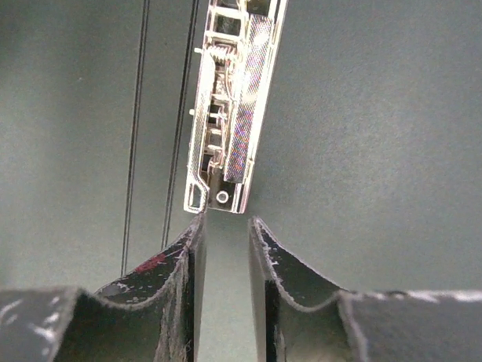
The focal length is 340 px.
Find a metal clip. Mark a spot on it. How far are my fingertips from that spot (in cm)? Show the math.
Where the fingertips would meet: at (226, 222), depth ~ 14.9 cm
Metal clip: at (248, 6), depth ~ 13.2 cm
Forward = object depth - fingertip depth = 13.2 - 14.9 = -1.7 cm
Right of the fingertips ~ 0.9 cm
Down from the fingertips ~ -8.7 cm
Straight-line distance = sqrt(forward**2 + right**2 + down**2) = sqrt((-1.7)**2 + 0.9**2 + (-8.7)**2) = 8.9 cm
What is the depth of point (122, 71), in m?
0.145
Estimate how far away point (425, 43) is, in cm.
13.6
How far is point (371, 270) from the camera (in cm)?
16.9
